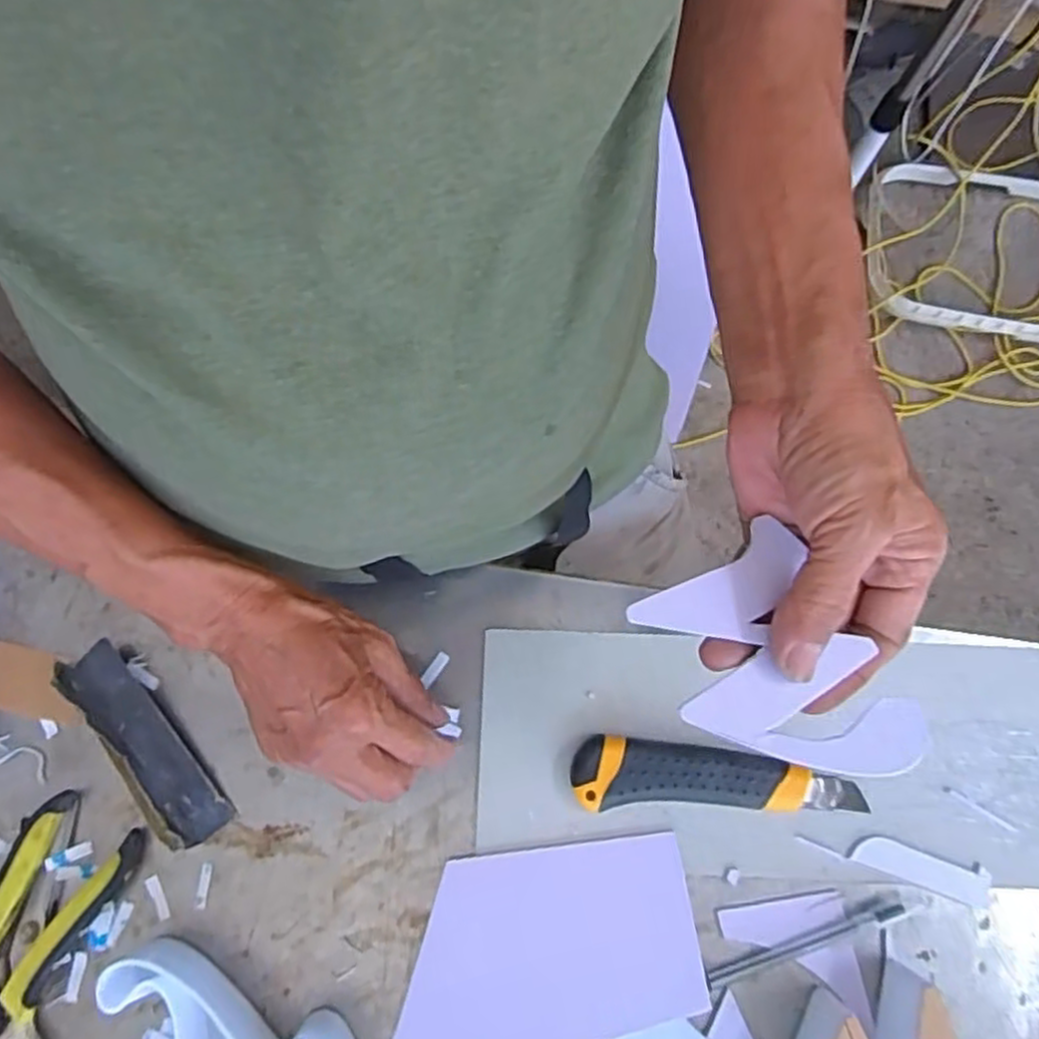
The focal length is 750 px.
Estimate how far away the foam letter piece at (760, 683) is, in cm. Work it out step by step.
Edges: (752, 521), (919, 761)
Actual size parallel to the image plane ≈ 11.7 cm
Size in pixels = √((919 - 752)² + (761 - 521)²) = 292 px
Distance = focal length × actual size / size in pixels = 750 × 11.7 / 292 = 30.1 cm
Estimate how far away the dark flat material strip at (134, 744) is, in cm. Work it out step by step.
Edges: (85, 652), (212, 837)
Actual size parallel to the image plane ≈ 13.1 cm
Size in pixels = √((212 - 85)² + (837 - 652)²) = 224 px
Distance = focal length × actual size / size in pixels = 750 × 13.1 / 224 = 43.9 cm
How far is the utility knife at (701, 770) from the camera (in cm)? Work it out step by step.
Edges: (569, 783), (856, 785)
Actual size parallel to the image plane ≈ 16.9 cm
Size in pixels = √((856 - 569)² + (785 - 783)²) = 287 px
Distance = focal length × actual size / size in pixels = 750 × 16.9 / 287 = 44.2 cm
